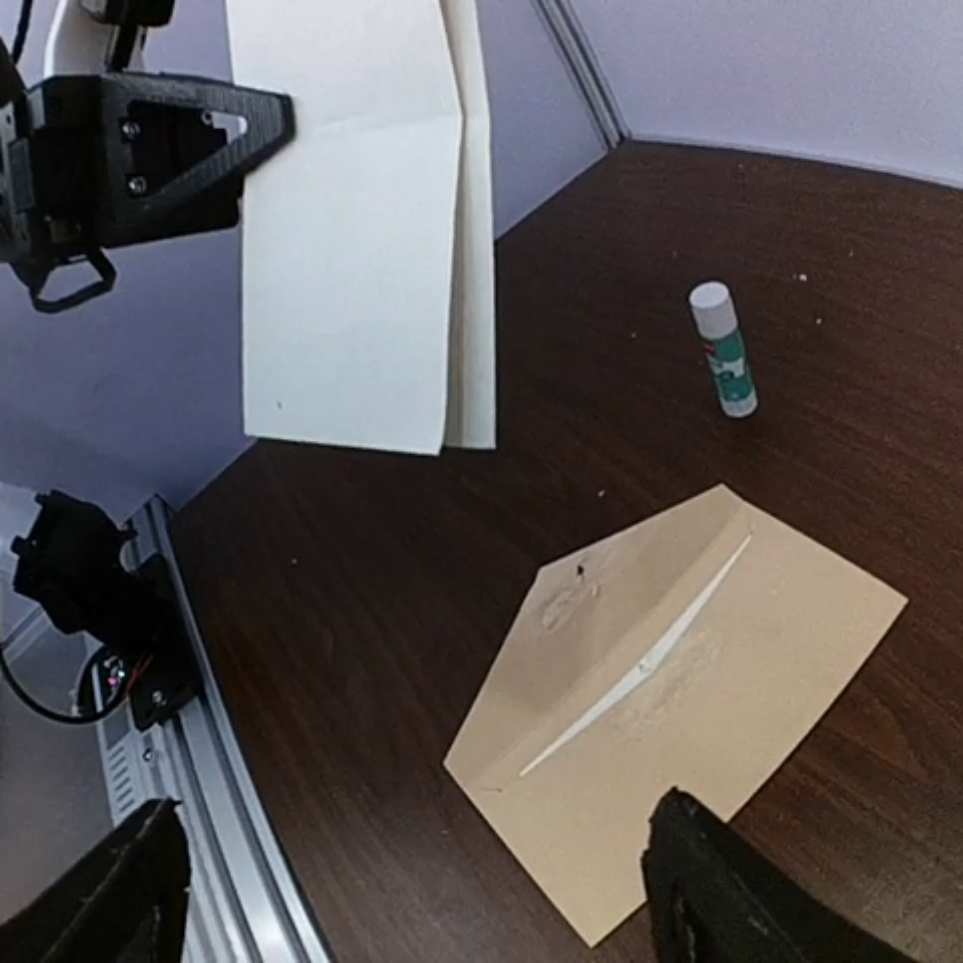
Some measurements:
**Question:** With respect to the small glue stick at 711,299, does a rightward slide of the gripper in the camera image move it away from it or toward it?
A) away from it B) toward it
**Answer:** B

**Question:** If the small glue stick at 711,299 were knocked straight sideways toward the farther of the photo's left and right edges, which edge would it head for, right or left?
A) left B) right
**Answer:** A

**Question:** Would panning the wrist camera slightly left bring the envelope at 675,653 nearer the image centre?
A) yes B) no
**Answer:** B

